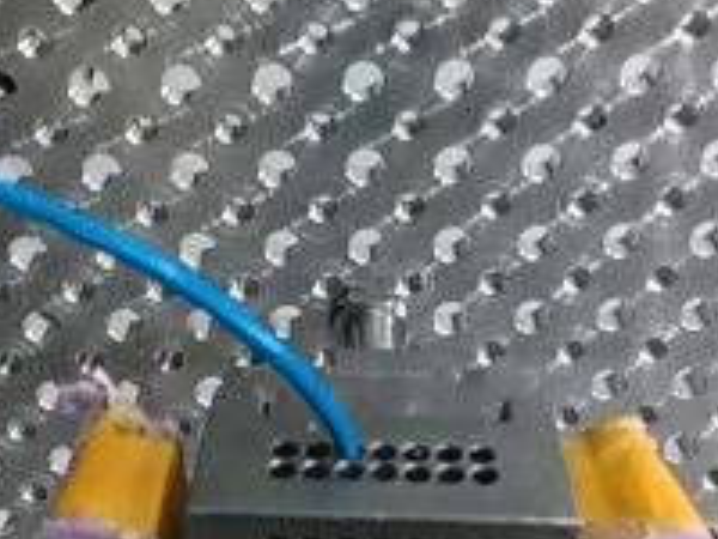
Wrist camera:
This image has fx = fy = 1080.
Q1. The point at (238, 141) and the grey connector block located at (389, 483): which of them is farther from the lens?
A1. point at (238, 141)

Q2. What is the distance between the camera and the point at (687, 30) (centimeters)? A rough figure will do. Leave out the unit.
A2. 23

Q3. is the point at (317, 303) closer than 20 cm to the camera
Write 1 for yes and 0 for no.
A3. 0

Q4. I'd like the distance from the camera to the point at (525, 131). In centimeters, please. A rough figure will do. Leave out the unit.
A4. 24

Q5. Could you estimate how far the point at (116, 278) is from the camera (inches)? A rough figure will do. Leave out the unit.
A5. 10

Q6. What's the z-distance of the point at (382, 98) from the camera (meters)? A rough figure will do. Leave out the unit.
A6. 0.24

